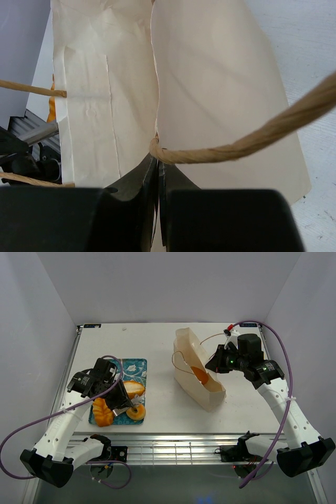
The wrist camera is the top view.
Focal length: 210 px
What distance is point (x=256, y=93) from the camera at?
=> roughly 13.5in
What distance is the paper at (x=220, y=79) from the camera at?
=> roughly 13.5in
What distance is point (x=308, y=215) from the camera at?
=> roughly 12.8in
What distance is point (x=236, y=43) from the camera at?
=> roughly 13.8in
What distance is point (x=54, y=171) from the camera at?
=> roughly 22.8in
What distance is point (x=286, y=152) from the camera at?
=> roughly 13.1in
